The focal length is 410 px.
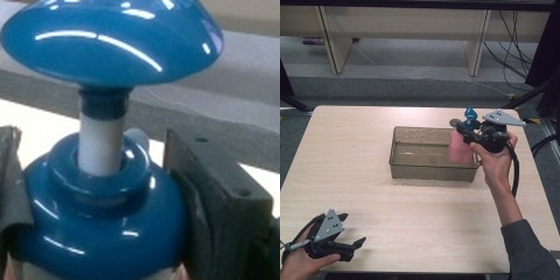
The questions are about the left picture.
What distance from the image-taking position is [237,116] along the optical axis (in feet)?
5.561

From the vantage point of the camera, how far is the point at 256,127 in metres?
1.657

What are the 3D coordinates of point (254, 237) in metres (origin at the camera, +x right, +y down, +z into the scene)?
(0.018, 0.015, 0.071)

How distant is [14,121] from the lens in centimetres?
46.1

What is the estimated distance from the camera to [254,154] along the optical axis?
1542 mm

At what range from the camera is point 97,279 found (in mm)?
66

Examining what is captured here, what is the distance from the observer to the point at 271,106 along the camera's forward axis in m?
1.762

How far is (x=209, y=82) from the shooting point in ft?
6.240

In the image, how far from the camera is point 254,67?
203.4cm

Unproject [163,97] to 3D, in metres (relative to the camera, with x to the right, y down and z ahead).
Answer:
(0.090, -0.179, 1.784)

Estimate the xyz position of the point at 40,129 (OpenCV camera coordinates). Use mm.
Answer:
(-112, -12, 453)

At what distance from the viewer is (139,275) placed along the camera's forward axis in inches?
2.68
